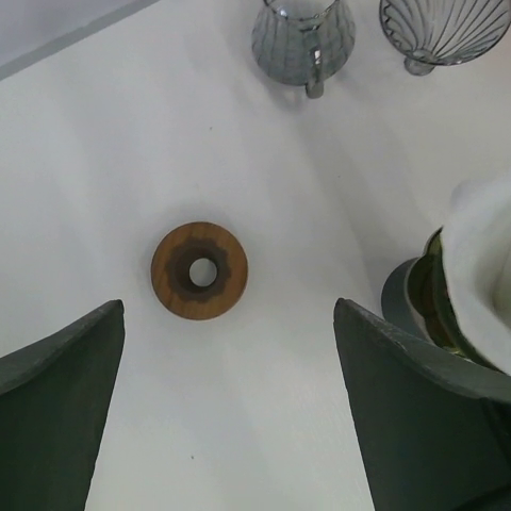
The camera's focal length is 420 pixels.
Prompt: In this picture, the brown disc is left of the gripper or right? Use a full sentence.
Response: Aligning the TCP with the brown disc requires a shift to the left.

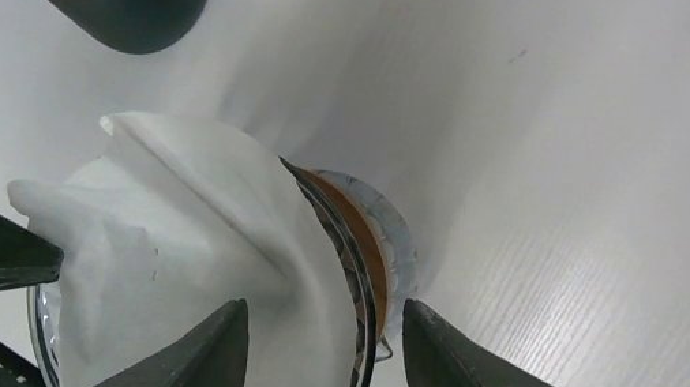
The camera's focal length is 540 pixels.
Prompt: In this picture, the white paper filter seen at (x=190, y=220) is left of the gripper or right? Use a full sentence.
Response: Aligning the TCP with the white paper filter requires a shift to the left.

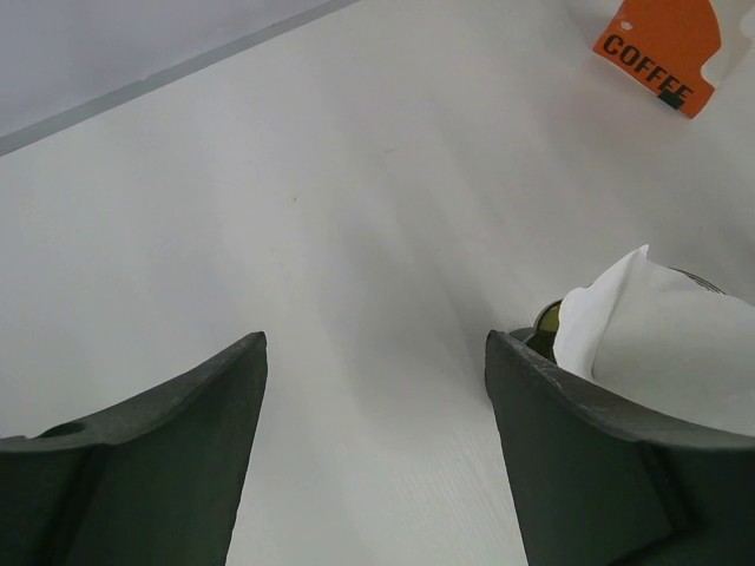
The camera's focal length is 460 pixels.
Prompt: In this picture, the orange-and-white packet is left of the gripper or right? Use a full sentence.
Response: Aligning the TCP with the orange-and-white packet requires a shift to the right.

